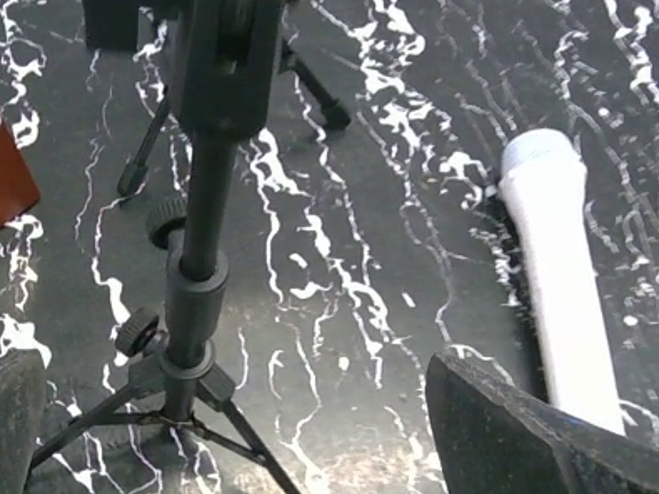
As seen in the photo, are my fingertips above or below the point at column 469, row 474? In the photo, the fingertips are above the point at column 469, row 474.
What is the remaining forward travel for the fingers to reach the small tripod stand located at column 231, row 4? 2.1 cm in the pointing direction.
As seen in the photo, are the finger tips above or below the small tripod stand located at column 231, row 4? The finger tips appear below the small tripod stand located at column 231, row 4 in the photo.
